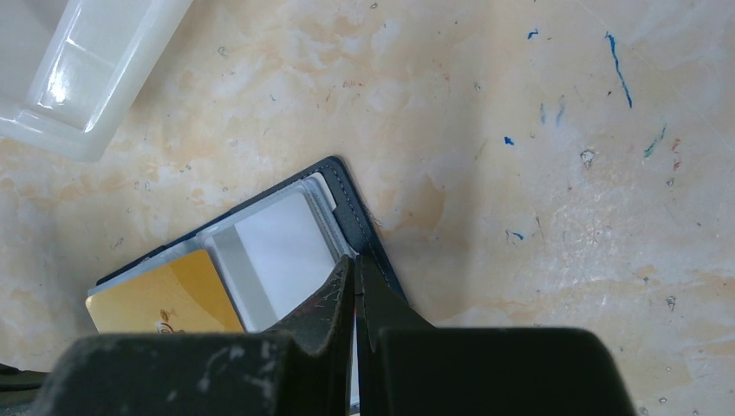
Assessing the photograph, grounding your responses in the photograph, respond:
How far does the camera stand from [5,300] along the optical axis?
0.239m

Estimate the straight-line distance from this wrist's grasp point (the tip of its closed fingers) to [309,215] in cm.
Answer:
2.8

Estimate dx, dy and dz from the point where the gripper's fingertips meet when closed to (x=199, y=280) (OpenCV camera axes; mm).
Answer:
(-70, 10, 16)

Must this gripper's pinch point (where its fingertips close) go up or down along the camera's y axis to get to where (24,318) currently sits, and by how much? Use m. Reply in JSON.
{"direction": "down", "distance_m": 0.049}

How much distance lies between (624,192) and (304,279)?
124mm

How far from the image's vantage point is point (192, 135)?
0.565 ft

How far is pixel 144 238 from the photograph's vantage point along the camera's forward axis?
19.3cm

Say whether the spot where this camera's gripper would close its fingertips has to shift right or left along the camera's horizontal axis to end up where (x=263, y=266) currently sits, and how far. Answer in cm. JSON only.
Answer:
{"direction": "left", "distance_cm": 4.2}

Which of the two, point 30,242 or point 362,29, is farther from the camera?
point 30,242

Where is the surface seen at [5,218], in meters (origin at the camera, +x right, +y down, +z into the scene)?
(-0.219, 0.005, 0.224)

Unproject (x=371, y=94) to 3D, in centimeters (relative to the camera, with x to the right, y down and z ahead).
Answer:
(0.1, -4.4, 14.4)

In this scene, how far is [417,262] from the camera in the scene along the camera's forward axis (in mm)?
150

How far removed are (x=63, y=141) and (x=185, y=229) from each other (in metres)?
0.060

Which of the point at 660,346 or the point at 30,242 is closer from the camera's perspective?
the point at 660,346

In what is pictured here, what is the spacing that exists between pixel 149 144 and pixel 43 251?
11.0 cm

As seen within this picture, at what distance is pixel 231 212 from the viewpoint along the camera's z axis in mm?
172

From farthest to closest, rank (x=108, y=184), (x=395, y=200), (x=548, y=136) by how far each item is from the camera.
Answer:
(x=108, y=184)
(x=395, y=200)
(x=548, y=136)

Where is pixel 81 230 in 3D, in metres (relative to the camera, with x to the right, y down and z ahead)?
(-0.159, 0.011, 0.206)

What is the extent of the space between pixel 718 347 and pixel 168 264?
0.208m

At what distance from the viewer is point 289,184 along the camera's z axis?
0.159 meters

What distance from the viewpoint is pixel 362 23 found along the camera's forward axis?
0.458 ft

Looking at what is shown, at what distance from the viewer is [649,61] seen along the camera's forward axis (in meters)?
0.115

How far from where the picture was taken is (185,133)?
0.173 meters

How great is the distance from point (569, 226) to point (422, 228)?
0.052 m

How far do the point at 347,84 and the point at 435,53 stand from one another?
35 mm

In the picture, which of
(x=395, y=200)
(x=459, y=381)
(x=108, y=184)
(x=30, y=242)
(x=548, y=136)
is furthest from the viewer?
(x=30, y=242)

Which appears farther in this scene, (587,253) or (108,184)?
(108,184)
